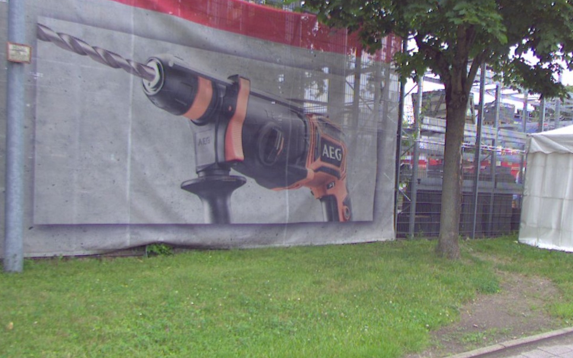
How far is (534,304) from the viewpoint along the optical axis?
647cm

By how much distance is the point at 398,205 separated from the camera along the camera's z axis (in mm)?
11483

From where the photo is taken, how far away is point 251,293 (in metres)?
6.15

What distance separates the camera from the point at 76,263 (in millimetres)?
7487

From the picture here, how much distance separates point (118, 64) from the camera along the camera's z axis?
823 cm

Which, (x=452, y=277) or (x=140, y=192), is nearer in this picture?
(x=452, y=277)

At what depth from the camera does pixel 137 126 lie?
8379mm

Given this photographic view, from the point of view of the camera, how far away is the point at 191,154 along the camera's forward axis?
889cm

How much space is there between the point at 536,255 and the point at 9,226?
27.4 ft

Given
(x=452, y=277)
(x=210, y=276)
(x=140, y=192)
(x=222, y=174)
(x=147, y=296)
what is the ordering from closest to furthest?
(x=147, y=296) → (x=210, y=276) → (x=452, y=277) → (x=140, y=192) → (x=222, y=174)

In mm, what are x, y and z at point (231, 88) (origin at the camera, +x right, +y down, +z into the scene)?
(-836, -1336, 9220)

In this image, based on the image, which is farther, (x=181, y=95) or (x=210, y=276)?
(x=181, y=95)

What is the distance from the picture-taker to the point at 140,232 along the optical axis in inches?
328

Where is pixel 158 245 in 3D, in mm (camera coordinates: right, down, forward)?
(-1838, 930, 8543)

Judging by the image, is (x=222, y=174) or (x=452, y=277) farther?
(x=222, y=174)

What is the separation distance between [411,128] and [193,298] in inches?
360

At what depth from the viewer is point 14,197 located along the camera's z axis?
22.6 ft

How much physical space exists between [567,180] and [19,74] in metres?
9.86

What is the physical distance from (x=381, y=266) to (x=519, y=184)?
7.97m

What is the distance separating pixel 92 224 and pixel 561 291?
6209 millimetres

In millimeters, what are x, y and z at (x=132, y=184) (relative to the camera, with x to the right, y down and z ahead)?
(-2135, 73, 8351)

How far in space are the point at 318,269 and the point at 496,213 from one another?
26.5 feet

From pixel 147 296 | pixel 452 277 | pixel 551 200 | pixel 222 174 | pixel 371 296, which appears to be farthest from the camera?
pixel 551 200
